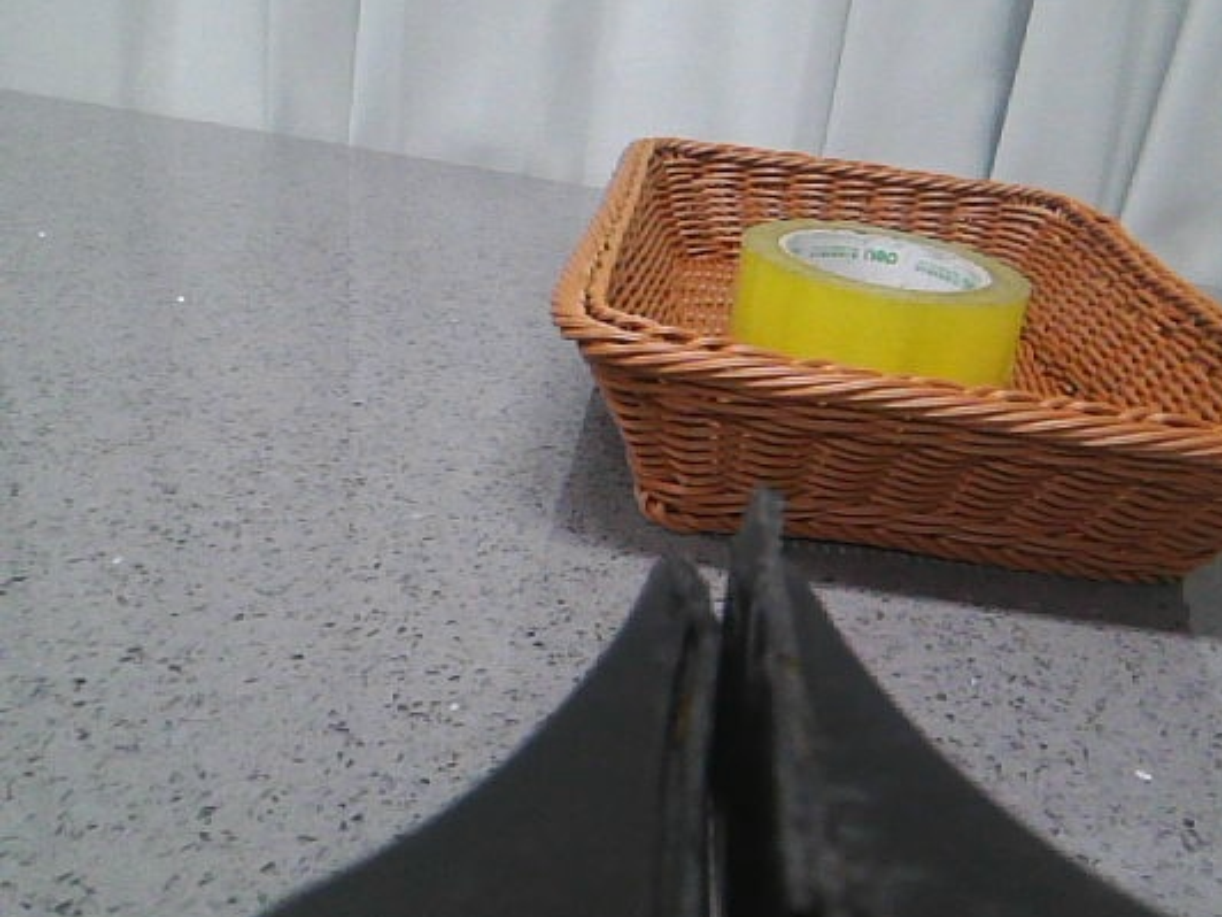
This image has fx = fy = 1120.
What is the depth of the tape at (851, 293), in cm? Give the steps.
Physical size ≈ 10.4 cm
Opposite edges: (739, 273), (1021, 325)
Size in pixels = √((1021 − 739)² + (325 − 273)²) = 287 px
Depth = focal length × physical size ÷ size in pixels = 1120 × 10.4 ÷ 287 = 40.6 cm
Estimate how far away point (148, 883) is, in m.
0.195
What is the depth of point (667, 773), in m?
0.072
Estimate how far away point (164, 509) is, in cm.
30.8
